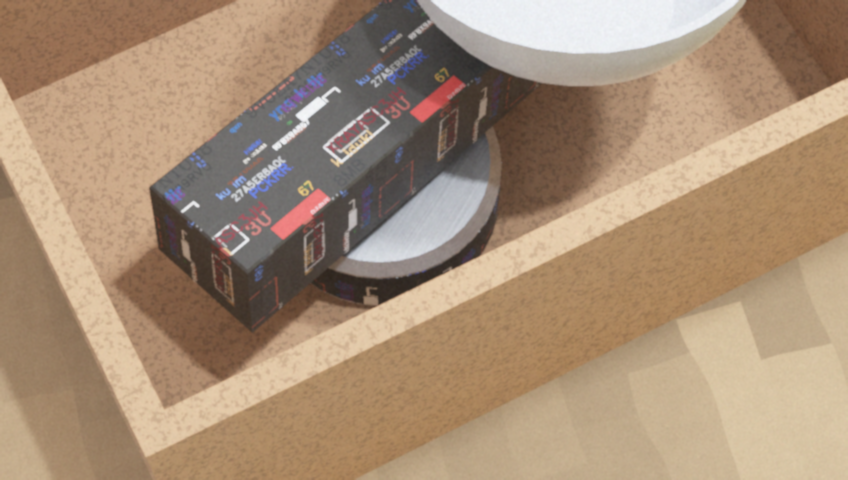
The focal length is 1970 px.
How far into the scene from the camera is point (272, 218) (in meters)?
0.620

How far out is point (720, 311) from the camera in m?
0.706

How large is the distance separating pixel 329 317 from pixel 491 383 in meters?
0.072

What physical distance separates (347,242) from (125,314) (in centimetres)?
9.7

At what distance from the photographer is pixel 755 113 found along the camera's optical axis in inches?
28.89

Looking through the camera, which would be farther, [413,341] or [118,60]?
[118,60]

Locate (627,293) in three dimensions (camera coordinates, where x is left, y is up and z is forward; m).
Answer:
(-0.067, -0.018, 0.651)

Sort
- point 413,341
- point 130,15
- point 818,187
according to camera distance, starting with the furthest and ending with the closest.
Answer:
point 130,15 > point 818,187 > point 413,341

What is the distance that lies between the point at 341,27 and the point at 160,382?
0.155 metres

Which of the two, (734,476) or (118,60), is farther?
(118,60)

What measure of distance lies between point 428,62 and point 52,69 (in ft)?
0.524

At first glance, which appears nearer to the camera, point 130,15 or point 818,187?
point 818,187

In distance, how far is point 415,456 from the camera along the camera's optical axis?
26.95 inches

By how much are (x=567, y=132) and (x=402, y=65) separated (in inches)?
3.95

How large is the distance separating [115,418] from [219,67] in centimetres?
14.1

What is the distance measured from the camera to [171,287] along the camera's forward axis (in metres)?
0.707

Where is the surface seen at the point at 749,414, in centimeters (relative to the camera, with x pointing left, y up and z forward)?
(-11.4, -6.1, 69.0)

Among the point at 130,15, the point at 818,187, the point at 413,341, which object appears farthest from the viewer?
the point at 130,15

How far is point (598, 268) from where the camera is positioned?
613 mm

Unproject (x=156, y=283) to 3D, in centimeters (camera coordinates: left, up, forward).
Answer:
(9.6, -1.6, 70.7)

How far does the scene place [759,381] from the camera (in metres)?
0.695

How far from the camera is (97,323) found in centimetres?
57.6

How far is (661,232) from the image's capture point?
613mm
